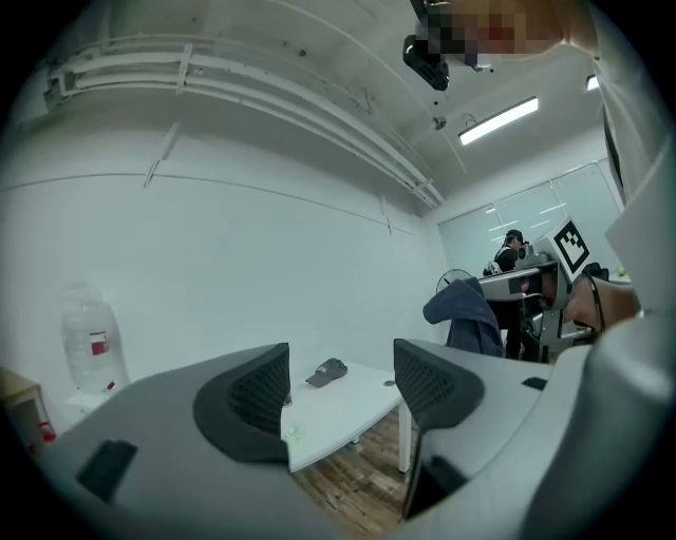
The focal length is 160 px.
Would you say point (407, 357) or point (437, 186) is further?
point (437, 186)

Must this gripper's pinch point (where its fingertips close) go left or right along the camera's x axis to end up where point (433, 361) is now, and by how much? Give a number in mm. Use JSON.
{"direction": "right", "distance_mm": 34}

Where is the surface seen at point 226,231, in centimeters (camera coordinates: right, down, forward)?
(-74.4, -23.4, 90.9)

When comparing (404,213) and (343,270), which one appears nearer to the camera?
(343,270)

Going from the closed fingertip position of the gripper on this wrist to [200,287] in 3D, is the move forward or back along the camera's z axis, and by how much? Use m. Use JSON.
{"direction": "forward", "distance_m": 0.638}

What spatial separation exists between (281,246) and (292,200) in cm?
44.2

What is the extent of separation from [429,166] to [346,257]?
309.1 centimetres

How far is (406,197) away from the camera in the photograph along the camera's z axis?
2.893 meters

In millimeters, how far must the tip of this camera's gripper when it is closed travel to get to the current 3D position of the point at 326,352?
1183

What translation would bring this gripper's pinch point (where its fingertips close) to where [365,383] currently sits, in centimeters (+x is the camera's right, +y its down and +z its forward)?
(13.4, 58.2, 64.1)

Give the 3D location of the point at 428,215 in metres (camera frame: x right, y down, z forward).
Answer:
(1.811, -1.056, 2.949)

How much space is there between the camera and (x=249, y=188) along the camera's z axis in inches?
42.09

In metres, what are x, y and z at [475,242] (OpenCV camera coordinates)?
(2.373, -0.438, 2.280)

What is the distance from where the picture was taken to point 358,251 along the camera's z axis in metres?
1.617

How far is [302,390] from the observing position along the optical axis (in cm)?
75.1

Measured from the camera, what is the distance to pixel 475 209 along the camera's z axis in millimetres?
2262

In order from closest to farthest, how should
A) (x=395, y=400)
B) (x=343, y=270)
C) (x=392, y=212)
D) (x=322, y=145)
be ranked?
1. (x=395, y=400)
2. (x=343, y=270)
3. (x=322, y=145)
4. (x=392, y=212)

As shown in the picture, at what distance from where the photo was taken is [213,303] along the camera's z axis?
2.550 feet

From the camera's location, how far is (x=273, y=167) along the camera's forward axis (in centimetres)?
124.2

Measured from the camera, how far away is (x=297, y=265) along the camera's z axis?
3.851ft

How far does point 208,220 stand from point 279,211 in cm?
52.3

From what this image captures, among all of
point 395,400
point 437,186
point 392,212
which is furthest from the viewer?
point 437,186

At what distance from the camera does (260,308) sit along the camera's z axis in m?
0.938

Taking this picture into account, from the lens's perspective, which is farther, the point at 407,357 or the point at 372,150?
the point at 372,150

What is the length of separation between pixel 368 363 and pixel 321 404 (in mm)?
828

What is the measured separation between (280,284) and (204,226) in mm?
638

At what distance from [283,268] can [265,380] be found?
1098 mm
